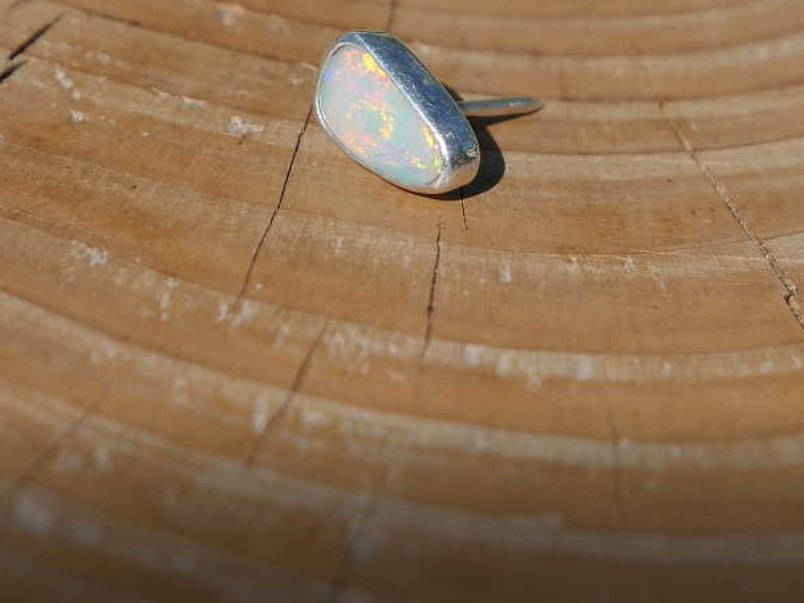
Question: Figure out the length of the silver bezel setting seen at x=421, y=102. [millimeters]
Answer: 11 mm

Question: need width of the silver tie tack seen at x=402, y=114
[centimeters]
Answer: 0.7 cm

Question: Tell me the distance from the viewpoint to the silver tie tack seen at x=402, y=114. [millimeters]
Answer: 84 mm

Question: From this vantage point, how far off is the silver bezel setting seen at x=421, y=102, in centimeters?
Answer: 8.4 cm

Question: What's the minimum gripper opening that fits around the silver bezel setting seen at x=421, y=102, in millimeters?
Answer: 7 mm

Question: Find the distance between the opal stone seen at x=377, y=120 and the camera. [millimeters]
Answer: 84 mm

